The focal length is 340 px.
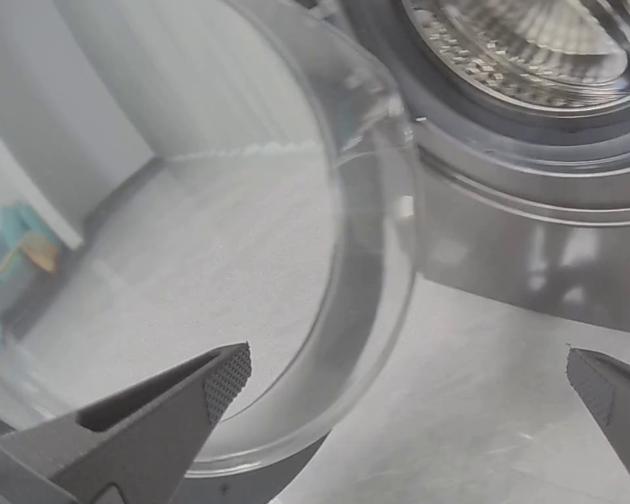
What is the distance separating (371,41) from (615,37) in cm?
37.2

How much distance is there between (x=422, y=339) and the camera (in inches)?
22.79

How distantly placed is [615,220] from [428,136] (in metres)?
0.213

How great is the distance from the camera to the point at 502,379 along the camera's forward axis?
1.470 feet

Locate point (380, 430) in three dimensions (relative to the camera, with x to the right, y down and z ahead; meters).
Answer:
(0.090, 0.283, 0.517)

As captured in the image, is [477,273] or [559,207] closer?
[559,207]

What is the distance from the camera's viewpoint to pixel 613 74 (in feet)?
1.084

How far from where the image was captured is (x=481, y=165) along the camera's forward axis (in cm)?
31.8

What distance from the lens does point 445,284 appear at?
0.589 meters

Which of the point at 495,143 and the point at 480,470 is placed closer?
the point at 495,143

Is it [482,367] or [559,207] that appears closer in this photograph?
[559,207]

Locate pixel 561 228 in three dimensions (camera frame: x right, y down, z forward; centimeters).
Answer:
(25.5, -1.5, 30.1)

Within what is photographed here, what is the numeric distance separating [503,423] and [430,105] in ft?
1.394

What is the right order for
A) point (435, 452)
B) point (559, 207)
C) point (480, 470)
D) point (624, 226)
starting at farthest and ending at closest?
point (435, 452) → point (480, 470) → point (559, 207) → point (624, 226)

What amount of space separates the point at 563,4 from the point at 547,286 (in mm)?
409

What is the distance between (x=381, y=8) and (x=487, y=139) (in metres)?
0.166

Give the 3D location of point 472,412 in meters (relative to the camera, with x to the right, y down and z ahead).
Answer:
(0.211, 0.240, 0.447)

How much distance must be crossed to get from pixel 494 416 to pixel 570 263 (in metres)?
0.242

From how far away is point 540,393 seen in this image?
40.0 centimetres

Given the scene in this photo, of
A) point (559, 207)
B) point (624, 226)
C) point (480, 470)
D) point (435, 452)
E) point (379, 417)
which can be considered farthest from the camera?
point (379, 417)

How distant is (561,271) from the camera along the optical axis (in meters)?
0.351

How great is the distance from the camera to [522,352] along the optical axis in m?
0.452

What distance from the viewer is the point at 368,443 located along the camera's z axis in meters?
0.514
